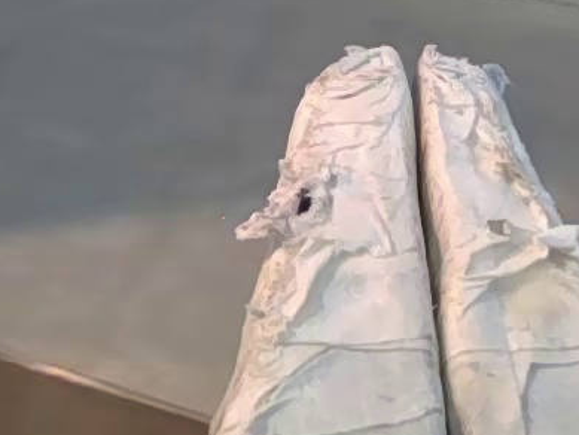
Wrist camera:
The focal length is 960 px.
(1) The spot at pixel [427, 6] is how far from the camera? Report lengths in centimeters. Answer in JSON.
Solution: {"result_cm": 112.9}
(2) Would the spot at pixel [79, 212] be farther from the viewpoint than the spot at pixel [177, 407]? Answer in JSON.
Solution: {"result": true}
(3) The spot at pixel [523, 12] vs the spot at pixel [12, 367]: is the first one nearer the camera? Answer in JSON.
Solution: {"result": false}
(4) camera to the spot at pixel [57, 108] distance pls
Report lengths in centimeters. Answer in JSON.
Solution: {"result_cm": 107.8}
(5) Estimate the camera's range to the spot at pixel [563, 105]. Report lengths in centimeters. Answer in JSON.
Solution: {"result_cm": 100.9}
(6) Q: distance between the spot at pixel [79, 212] and the spot at pixel [427, 6]? Report lengths in centimeters. Answer in JSON.
Solution: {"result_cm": 47.3}
